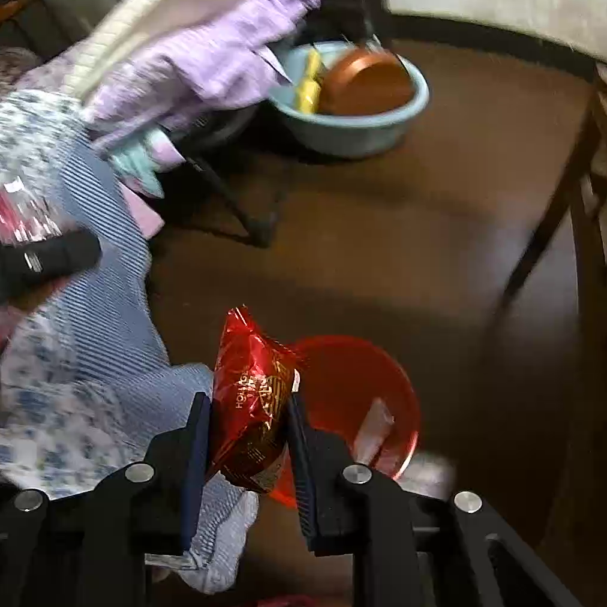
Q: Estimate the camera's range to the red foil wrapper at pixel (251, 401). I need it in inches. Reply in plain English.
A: From where the picture was taken, the red foil wrapper at pixel (251, 401) is about 4.4 inches away.
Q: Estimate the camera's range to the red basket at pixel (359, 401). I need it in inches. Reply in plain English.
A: From where the picture was taken, the red basket at pixel (359, 401) is about 19.9 inches away.
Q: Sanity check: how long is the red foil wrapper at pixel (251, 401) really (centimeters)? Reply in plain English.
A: Taking its longest dimension, the red foil wrapper at pixel (251, 401) measures about 5.5 centimeters.
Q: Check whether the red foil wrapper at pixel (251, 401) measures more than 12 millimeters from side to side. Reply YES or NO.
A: YES
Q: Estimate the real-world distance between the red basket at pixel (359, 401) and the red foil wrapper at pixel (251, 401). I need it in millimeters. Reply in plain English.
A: Straight-line distance, the red basket at pixel (359, 401) to the red foil wrapper at pixel (251, 401): 437 millimeters.
